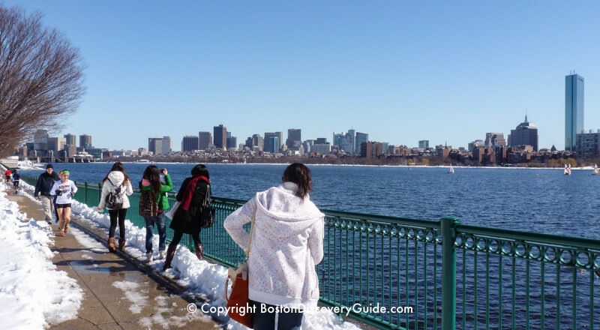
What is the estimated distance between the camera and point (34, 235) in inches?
396

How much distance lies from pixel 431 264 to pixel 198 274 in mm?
10626

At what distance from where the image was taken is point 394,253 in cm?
1590

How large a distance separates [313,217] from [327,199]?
4607cm

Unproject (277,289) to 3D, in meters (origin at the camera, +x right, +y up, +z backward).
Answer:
(-0.17, -0.98, -3.60)

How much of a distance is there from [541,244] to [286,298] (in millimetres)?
2104

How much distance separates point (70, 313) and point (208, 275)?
1.91 meters

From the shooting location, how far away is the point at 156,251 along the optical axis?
927cm

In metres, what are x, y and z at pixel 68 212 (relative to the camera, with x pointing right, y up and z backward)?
(-5.88, -1.21, -11.65)

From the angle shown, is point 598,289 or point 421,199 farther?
point 421,199

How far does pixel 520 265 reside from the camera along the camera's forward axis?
16.2m

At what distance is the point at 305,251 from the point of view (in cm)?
366

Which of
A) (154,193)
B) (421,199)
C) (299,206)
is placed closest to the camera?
(299,206)

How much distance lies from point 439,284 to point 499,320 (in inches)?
405

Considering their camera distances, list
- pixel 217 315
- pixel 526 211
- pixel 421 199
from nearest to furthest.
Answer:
pixel 217 315, pixel 526 211, pixel 421 199

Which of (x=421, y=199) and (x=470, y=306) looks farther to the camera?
(x=421, y=199)

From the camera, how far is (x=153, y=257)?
864cm

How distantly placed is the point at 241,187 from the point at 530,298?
55.4 meters

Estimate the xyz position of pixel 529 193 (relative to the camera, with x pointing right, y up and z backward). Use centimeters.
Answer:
(3462, -424, -6900)

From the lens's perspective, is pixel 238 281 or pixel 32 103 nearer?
pixel 238 281

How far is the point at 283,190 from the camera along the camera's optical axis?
3.60 meters

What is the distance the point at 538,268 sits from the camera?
52.1 ft

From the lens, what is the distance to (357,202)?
46.8 meters
